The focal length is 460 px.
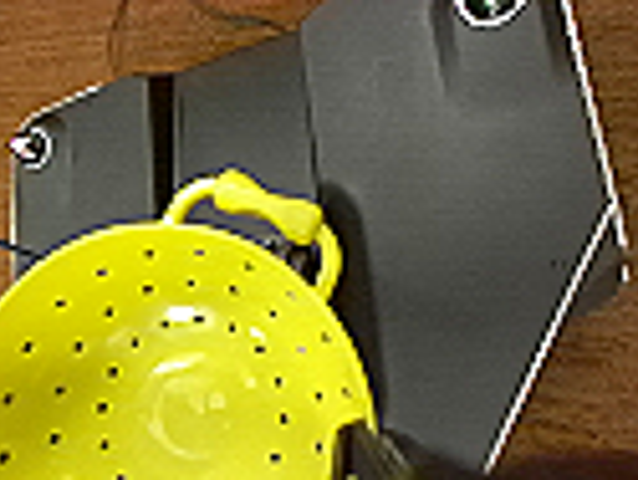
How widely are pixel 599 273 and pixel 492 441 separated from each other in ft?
0.497

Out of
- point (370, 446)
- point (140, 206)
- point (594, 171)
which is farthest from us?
point (140, 206)

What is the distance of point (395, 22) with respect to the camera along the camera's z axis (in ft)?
1.395

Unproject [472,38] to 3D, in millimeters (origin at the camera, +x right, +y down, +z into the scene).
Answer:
(131, -173, 401)

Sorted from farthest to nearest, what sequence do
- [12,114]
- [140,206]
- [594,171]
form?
[12,114]
[140,206]
[594,171]

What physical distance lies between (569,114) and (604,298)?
14.7 centimetres

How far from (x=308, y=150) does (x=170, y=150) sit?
0.175 m

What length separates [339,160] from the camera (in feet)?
1.399

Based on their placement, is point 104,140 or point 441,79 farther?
point 104,140

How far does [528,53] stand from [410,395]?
295 millimetres

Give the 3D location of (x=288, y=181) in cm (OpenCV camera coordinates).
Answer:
(-3.2, -6.1, 47.6)

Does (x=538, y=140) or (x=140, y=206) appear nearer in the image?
(x=538, y=140)

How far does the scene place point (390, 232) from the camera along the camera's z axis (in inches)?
15.78

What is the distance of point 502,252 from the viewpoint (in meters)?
0.370

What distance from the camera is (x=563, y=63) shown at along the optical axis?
375mm

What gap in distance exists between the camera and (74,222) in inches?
21.12

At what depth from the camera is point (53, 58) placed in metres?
0.864

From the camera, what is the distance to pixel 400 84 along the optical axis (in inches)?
16.48

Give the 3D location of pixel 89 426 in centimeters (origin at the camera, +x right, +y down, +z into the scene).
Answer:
(-7.3, 5.9, 14.4)

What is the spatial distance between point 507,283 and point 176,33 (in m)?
0.711

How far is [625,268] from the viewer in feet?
1.261

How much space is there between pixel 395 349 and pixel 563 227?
16.0 cm
